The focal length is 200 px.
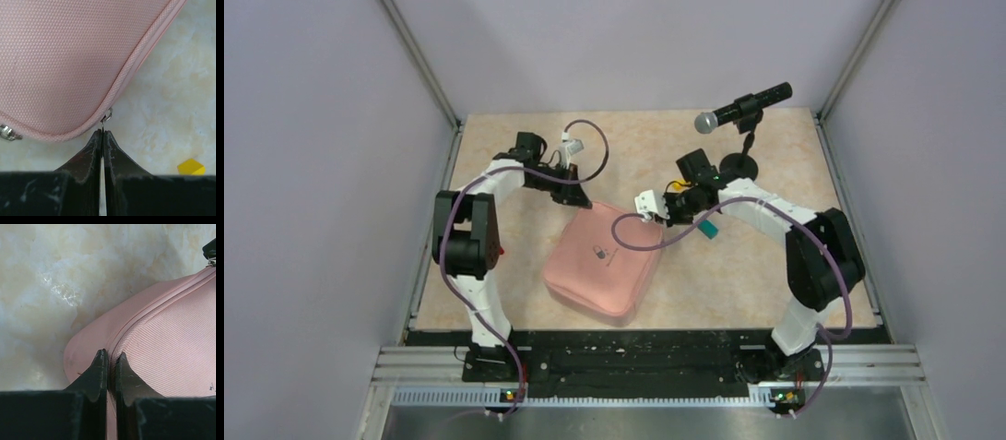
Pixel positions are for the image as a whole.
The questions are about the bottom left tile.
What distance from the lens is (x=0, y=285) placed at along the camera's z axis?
17.1 centimetres

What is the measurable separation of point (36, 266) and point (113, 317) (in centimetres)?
9.0

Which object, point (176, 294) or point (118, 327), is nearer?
point (118, 327)

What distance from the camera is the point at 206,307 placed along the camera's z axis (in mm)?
194

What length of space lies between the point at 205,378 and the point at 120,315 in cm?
11.5

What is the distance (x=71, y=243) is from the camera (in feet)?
0.681

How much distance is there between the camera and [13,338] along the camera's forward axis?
0.179m

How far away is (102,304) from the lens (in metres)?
0.235

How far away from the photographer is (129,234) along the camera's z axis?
0.255 metres

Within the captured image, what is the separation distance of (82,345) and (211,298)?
0.140m

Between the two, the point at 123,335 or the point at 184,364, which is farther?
the point at 184,364

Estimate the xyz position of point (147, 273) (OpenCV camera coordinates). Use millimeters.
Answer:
(56, -84, 277)

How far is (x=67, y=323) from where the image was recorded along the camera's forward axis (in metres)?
0.210

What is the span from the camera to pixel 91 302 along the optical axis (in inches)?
8.88

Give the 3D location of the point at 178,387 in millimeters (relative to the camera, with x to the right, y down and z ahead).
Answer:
(64, 51, 177)

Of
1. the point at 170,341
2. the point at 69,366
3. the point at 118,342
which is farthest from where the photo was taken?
the point at 69,366

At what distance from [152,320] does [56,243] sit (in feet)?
0.417
